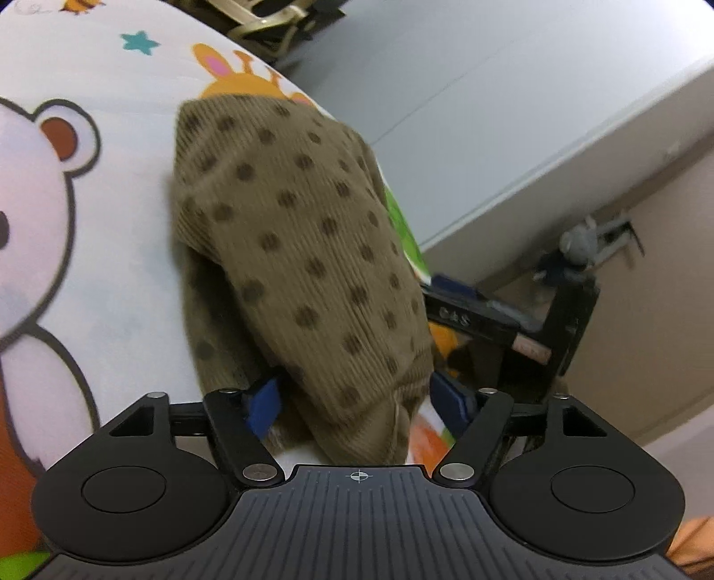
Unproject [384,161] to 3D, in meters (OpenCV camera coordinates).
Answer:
(0.075, -0.389, 0.917)

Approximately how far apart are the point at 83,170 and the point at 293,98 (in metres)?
0.284

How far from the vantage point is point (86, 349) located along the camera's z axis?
0.106 m

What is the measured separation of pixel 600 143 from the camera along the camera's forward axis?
1.839 feet

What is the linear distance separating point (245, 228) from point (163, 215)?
7.1 cm

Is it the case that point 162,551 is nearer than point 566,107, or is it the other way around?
point 162,551

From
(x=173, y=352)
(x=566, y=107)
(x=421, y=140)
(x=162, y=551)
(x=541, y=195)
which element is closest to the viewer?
(x=162, y=551)

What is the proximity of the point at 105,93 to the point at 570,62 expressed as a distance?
0.937 metres

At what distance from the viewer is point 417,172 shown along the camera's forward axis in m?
0.847

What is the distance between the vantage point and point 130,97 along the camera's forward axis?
0.166m

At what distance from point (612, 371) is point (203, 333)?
47.97 inches

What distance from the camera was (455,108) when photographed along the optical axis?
775 mm

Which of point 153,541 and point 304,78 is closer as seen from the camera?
point 153,541

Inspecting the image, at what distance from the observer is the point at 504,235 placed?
89.4 centimetres

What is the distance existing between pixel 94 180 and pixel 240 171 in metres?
0.090

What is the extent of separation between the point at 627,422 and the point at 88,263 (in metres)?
1.361

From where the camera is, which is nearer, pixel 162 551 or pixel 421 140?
pixel 162 551

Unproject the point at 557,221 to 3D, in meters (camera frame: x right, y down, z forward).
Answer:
(0.639, -0.240, 0.921)

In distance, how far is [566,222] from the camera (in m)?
0.968

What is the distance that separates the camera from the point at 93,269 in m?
0.121

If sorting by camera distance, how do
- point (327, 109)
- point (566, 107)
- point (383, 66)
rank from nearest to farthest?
point (566, 107) → point (383, 66) → point (327, 109)

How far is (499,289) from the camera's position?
118.5cm

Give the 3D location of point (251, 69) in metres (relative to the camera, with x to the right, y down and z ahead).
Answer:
(-0.122, -0.258, 0.304)
